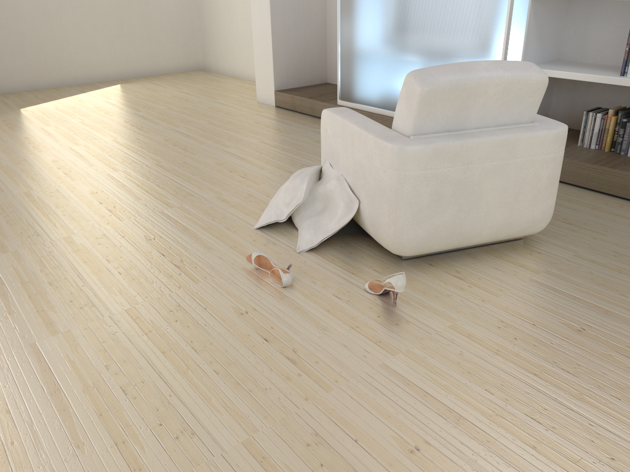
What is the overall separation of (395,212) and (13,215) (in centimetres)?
223

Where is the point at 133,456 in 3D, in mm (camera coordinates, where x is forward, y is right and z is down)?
(1515, -503, 613)

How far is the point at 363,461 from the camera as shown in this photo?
148cm

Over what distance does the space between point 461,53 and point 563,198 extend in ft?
4.21

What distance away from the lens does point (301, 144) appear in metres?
4.37

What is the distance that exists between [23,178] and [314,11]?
11.0 feet

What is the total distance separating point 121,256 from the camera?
263 cm

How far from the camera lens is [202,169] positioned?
3844mm

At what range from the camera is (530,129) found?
237cm

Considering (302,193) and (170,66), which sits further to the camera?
(170,66)

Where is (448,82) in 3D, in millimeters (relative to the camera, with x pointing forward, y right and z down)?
(2205, 541, -620)

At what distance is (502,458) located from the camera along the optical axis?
148 cm

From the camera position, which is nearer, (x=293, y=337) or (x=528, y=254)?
(x=293, y=337)

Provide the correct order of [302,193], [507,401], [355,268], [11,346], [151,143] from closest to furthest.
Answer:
[507,401], [11,346], [355,268], [302,193], [151,143]

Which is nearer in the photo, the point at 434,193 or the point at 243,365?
the point at 243,365

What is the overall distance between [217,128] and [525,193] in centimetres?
317

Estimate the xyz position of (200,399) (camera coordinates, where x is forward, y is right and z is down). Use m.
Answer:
(1.72, -0.36, 0.52)

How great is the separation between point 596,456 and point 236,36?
6.89 metres

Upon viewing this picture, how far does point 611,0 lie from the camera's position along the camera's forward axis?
140 inches

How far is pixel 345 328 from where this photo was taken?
6.72ft

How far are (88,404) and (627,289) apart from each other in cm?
210

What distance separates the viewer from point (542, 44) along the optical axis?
3761mm

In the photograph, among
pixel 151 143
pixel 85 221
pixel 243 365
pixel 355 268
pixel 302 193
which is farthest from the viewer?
pixel 151 143
